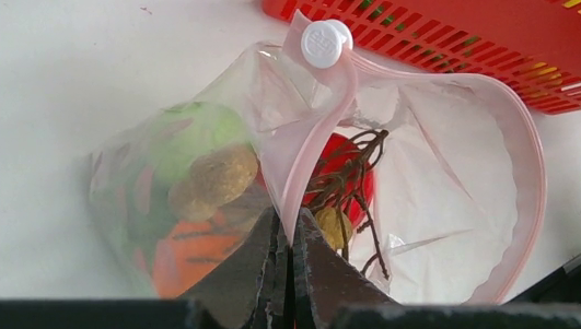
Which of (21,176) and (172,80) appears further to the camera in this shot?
(172,80)

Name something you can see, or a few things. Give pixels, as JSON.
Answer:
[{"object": "white slider", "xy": [326, 44]}, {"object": "pink zipper", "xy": [308, 150]}, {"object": "red fruit", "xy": [367, 181]}]

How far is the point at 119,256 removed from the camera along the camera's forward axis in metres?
0.388

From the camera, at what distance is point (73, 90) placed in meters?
0.410

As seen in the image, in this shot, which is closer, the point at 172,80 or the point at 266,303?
the point at 266,303

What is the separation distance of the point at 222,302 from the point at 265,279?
15mm

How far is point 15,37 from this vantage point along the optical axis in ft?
1.325

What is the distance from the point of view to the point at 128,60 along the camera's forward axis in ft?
1.408

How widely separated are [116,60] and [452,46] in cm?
30.5

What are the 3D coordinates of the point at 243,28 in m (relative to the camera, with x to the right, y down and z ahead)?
(-0.046, -0.133, 0.469)

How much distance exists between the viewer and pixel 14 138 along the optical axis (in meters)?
0.388

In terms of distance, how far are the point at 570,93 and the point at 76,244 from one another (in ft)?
1.627

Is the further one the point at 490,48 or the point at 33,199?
the point at 490,48

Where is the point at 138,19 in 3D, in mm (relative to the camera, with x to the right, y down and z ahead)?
(-140, -133, 440)

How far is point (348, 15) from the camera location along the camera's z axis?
0.425 meters

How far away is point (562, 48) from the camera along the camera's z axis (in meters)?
0.401

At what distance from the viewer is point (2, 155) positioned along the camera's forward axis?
1.257 feet

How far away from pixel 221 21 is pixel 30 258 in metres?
0.268
